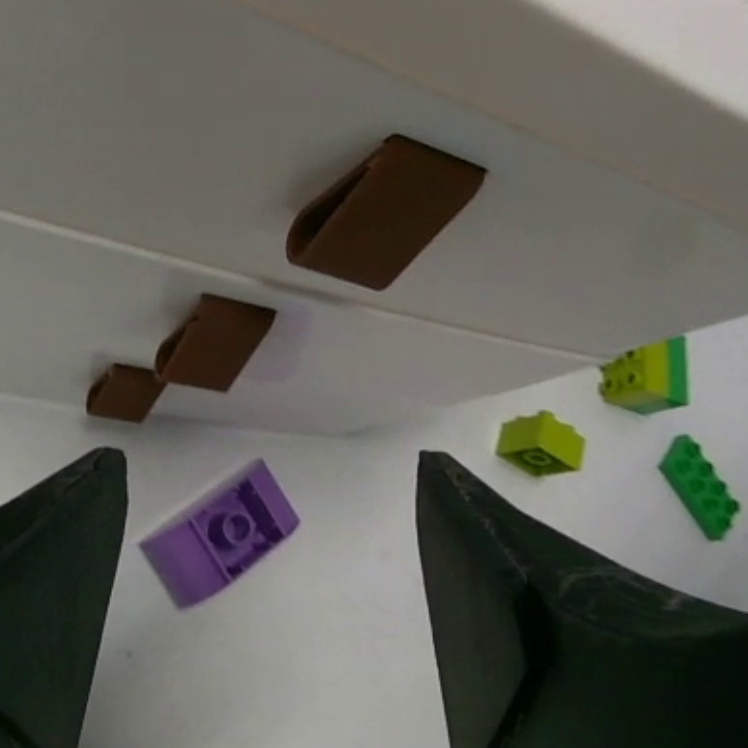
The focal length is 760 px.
1. If the hand sits mid-frame, which side of it, right or left, has less room to spare because of the green brick at pixel <691, 475>?
Right
2. If you edit the photo so the yellow-green lego at pixel <537, 443> and the purple brick at pixel <225, 533> trade places, would the purple brick at pixel <225, 533> then be on the right or left of the yellow-green lego at pixel <537, 443>?
Right
3. Sweeping your gaze from the left side of the picture, which of the green brick at pixel <691, 475> or the yellow-green lego at pixel <537, 443> would you notice earlier?
The yellow-green lego
4. If a point cloud filter discards everything beyond a cutoff distance, which of the purple brick at pixel <225, 533> or the green brick at pixel <691, 475> could survive while the other is cut?
The purple brick
5. If the purple brick at pixel <225, 533> and the green brick at pixel <691, 475> were slid sideways until both sat on one line of sight from the camera, which would be hidden behind the other, the green brick at pixel <691, 475> or the purple brick at pixel <225, 533>?
The green brick
